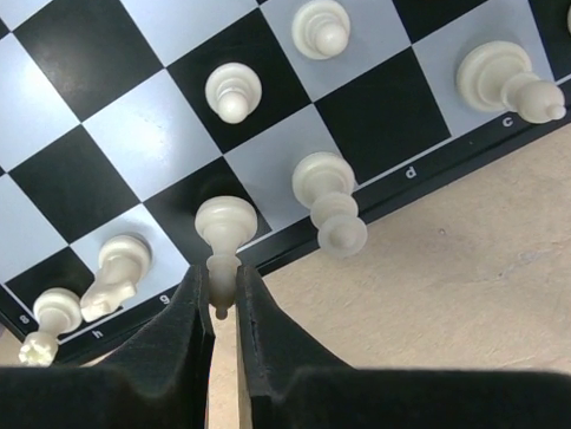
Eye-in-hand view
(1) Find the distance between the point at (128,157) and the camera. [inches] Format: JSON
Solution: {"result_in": 6.2}
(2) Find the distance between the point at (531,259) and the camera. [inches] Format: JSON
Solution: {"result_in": 8.1}
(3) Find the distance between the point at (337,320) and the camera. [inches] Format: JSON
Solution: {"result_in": 8.4}
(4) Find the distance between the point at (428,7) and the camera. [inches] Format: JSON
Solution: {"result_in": 5.7}
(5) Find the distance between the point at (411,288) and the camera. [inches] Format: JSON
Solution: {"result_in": 8.2}
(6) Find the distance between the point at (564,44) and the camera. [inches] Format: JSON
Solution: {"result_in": 6.0}
